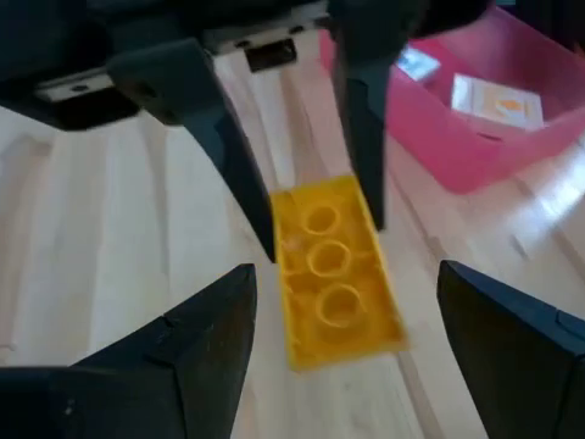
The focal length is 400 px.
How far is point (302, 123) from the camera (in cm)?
37.4
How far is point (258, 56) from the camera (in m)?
0.17
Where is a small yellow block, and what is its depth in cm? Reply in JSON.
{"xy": [343, 321], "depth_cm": 11.1}
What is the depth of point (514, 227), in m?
0.32
